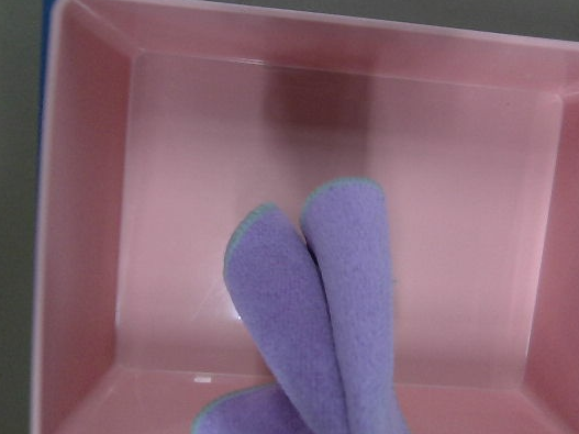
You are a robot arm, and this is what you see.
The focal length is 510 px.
Give the depth of the point at (470, 318) relative to the camera. -> Around 0.37 m
If you stretched a string from the point at (79, 320) straight to the point at (485, 365), how long would it be? -> Around 0.28 m
Where in the image can you see the pink bin? -> (86, 218)
